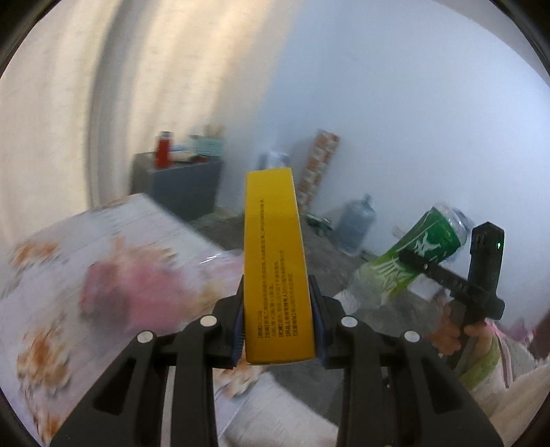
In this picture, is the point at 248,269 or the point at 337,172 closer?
the point at 248,269

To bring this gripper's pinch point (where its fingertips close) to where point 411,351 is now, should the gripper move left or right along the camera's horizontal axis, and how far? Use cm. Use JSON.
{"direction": "right", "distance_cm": 5.1}

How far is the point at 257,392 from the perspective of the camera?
23.9 centimetres

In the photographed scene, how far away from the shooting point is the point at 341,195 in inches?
65.52

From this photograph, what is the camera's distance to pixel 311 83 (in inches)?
54.58

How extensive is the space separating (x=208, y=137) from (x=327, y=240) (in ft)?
3.842

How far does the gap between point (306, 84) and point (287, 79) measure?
261 mm

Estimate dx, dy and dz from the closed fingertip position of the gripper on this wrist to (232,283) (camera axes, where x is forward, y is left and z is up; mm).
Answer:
(273, 81, -67)

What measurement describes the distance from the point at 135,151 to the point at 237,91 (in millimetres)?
791

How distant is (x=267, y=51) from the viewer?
1.006 meters

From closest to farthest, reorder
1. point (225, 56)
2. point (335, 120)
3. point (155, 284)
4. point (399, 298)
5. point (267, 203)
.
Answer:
point (267, 203) → point (155, 284) → point (225, 56) → point (399, 298) → point (335, 120)

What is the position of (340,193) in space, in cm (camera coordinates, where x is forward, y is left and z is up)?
(166.3, -54.2, 31.0)

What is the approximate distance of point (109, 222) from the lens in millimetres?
407

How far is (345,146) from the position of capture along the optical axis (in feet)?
4.967

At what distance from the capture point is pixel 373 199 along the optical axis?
1.550 meters

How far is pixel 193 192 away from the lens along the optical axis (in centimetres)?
121.3

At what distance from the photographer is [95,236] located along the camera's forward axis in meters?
0.359

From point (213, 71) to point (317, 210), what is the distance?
4.563ft

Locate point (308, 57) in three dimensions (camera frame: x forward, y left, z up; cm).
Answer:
(116.8, -25.2, 129.1)

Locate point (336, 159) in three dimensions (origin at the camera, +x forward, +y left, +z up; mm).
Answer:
(1580, -499, 575)

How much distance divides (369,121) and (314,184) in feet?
2.244

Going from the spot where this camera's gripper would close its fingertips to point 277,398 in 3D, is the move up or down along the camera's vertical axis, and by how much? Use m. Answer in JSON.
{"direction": "down", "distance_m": 0.210}

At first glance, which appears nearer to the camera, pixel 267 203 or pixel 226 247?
pixel 267 203

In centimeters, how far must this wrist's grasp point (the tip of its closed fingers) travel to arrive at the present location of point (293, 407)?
24.7

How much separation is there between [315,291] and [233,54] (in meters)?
1.645

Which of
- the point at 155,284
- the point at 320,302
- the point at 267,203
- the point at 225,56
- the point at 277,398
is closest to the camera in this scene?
the point at 320,302

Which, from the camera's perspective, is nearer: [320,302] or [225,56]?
[320,302]
